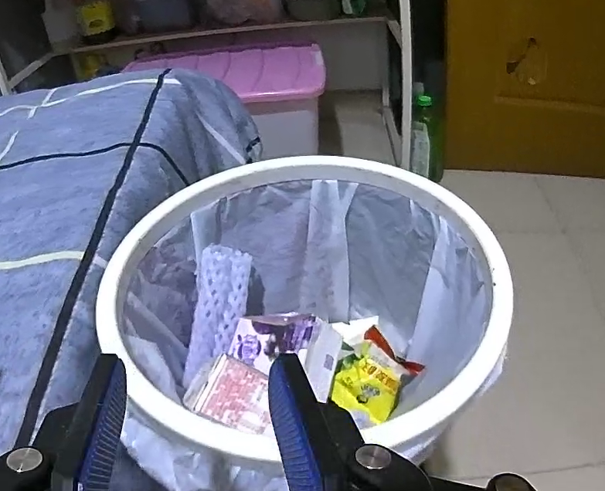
### In this image, which is closer: the point at x=417, y=299 or the bin seen at x=491, y=271?
bin seen at x=491, y=271

### Which lies at a shorter distance from the camera: the point at x=90, y=328 or the point at x=379, y=185?
point at x=90, y=328

### Give the depth of the point at x=421, y=295 relative to the camera. Give it in cm.
36.1

### Check which of the point at x=505, y=177 and the point at x=594, y=347 is farther from the camera.
point at x=505, y=177

### Report the depth value at the point at x=107, y=16. Give it in cm.
117.0

### Tell me the distance between the bin seen at x=491, y=271 and the point at x=379, y=185. Give it in cm.
12.1

### What's the spatial distance between the point at x=421, y=295 and the point at x=417, y=299 in cm?
0.8

